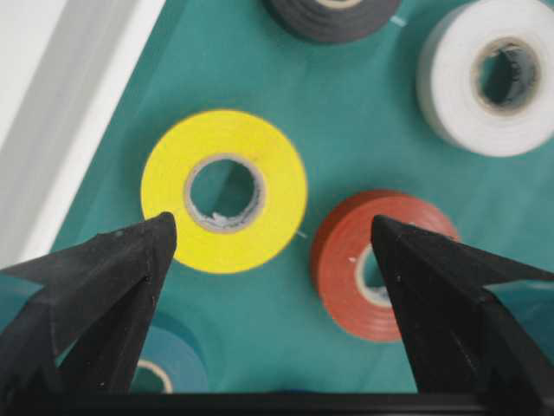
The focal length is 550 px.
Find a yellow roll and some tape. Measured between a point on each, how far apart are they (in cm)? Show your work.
Yellow roll: at (214, 244), depth ≈ 25.3 cm
Tape: at (483, 29), depth ≈ 25.6 cm
Gap across the image ≈ 16.0 cm
Depth gap = 25.6 − 25.3 = 0.3 cm
Total distance = √(gap across the image² + depth gap²) = √(16.0² + 0.3²) = 16.0 cm
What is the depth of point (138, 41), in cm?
22.3
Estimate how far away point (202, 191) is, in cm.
26.7
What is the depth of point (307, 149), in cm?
27.2
